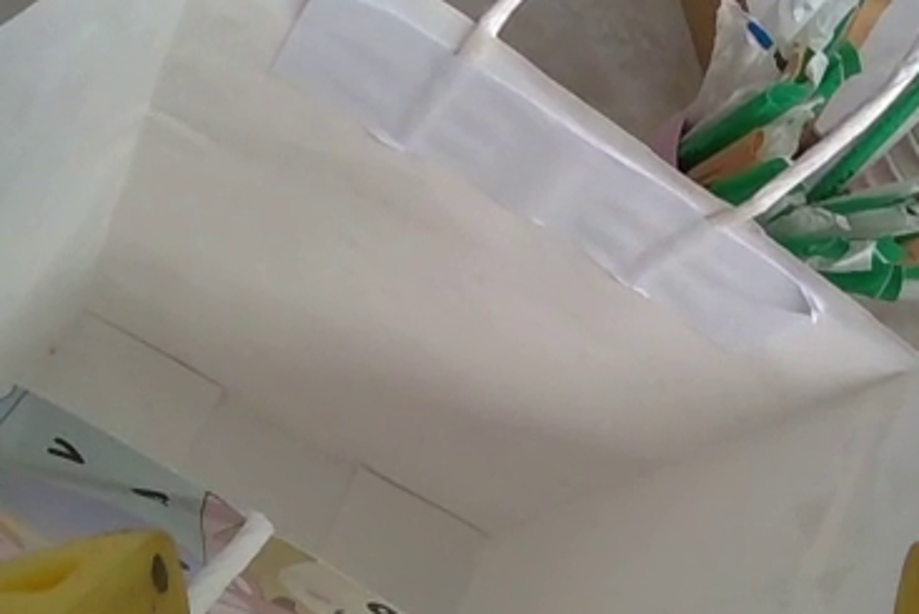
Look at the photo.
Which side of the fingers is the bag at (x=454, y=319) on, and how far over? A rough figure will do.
Left 0.03 m
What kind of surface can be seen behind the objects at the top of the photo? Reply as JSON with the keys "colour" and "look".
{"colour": "grey", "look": "plain"}
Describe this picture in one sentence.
The camera looks down into an empty white paper bag with twisted handles, with green and clear plastic packaging beside it and yellow gripper parts at the bottom edge.
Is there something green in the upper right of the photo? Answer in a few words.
Yes, green plastic packaging.
